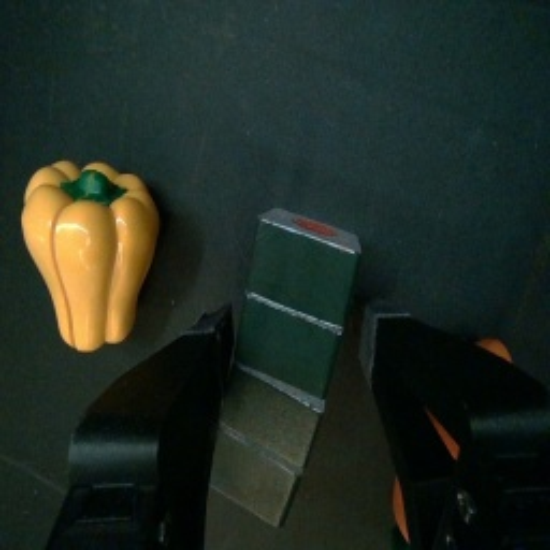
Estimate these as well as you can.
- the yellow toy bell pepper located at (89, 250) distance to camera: 12 cm.
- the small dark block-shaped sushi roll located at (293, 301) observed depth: 12 cm.
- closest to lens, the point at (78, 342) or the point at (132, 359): The point at (78, 342).
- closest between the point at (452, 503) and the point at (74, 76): The point at (452, 503).
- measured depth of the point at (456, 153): 14 cm.
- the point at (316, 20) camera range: 14 cm.
